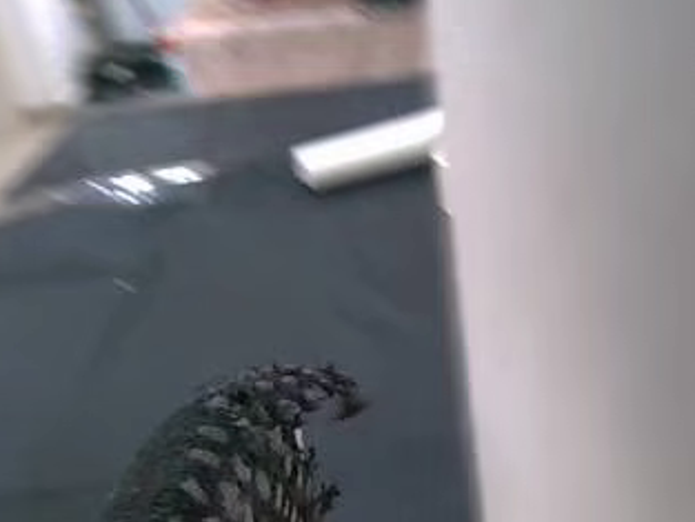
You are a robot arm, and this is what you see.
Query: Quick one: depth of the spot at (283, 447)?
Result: 83 millimeters.
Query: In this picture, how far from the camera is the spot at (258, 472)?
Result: 79 millimeters.
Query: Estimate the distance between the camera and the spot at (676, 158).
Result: 56 millimeters.
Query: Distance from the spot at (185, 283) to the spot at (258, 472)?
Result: 451 millimeters.
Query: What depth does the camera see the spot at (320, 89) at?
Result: 846 millimeters.
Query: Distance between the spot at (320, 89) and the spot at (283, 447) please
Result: 783 millimeters.
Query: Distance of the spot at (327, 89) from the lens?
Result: 844 millimeters.
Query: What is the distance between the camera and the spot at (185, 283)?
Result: 522 millimeters.
